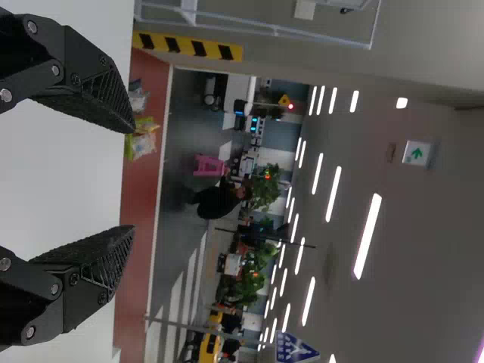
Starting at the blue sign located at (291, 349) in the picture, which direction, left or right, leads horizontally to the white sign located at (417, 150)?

right

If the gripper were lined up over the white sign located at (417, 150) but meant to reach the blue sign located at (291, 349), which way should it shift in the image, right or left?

left

